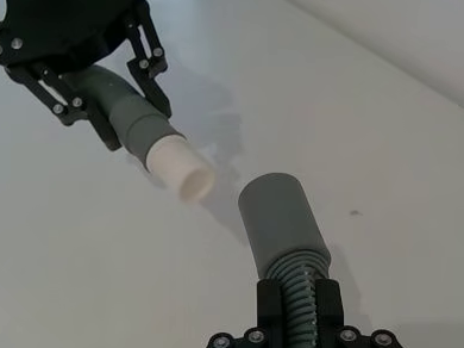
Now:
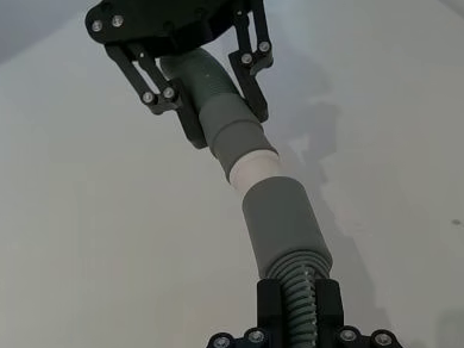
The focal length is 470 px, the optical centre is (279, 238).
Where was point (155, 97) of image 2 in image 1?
[64, 108]
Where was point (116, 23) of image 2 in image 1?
[15, 45]
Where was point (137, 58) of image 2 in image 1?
[41, 77]
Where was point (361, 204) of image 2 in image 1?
hidden
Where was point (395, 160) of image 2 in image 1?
[297, 155]
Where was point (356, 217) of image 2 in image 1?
hidden
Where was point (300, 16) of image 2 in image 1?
[195, 38]
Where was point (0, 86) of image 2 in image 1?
out of view
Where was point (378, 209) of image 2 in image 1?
hidden
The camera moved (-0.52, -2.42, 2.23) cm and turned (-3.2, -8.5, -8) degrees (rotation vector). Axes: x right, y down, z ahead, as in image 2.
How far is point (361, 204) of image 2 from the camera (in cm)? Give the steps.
Same point in image 1: hidden, so can't triangulate
Depth by eye ≈ 33.3 cm
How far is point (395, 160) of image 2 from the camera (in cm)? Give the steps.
Same point in image 1: (297, 155)
Lens distortion: small
Without the rotation = (297, 155) rotated by (3.2, 8.5, 8) degrees = (382, 134)
Disparity in y = 134 − 160 = -26 px
Pixels from centre = 134 − 238 = -104 px
Depth = (focal length × move down − pixels from centre × move ahead) ÷ disparity = (470 × (-2.42) − (-104) × 2.23) ÷ (-26) = (-1137.4 − (-231.92)) ÷ (-26) = -905.48 ÷ (-26) = 34.8 cm
